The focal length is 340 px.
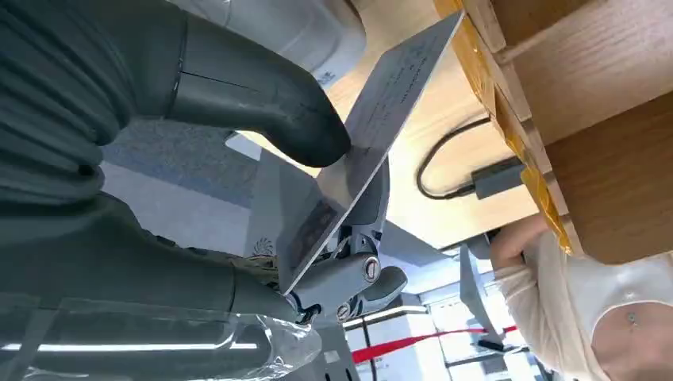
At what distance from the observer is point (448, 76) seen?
0.794 feet

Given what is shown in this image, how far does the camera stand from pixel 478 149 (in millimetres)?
340

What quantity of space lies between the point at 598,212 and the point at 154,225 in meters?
2.045

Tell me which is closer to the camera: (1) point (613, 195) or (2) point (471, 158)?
(1) point (613, 195)

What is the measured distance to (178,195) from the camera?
167.7cm

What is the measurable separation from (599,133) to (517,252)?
2.546ft

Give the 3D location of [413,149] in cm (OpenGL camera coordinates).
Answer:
(7.0, 3.9, -31.1)

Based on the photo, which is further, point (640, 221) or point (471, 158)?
point (471, 158)

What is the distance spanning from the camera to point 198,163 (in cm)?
150.8

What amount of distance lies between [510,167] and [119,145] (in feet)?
4.589

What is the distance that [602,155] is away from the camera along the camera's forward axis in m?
0.163

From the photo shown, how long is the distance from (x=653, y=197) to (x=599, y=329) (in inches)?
29.59

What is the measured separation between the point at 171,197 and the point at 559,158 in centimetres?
176.2

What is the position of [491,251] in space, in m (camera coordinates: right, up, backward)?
(0.404, -0.153, -0.894)

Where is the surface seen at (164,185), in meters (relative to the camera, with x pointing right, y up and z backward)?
(-0.797, 0.035, -1.580)

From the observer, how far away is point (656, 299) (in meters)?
0.676

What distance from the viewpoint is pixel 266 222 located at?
1161 millimetres

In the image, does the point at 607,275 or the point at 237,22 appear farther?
the point at 607,275

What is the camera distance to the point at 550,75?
14.5 centimetres

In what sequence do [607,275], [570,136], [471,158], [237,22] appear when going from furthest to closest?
1. [607,275]
2. [471,158]
3. [570,136]
4. [237,22]

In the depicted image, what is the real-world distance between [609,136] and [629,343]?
75.6 centimetres

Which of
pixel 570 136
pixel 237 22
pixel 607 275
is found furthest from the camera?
pixel 607 275

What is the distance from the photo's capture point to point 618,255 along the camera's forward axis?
0.148 m
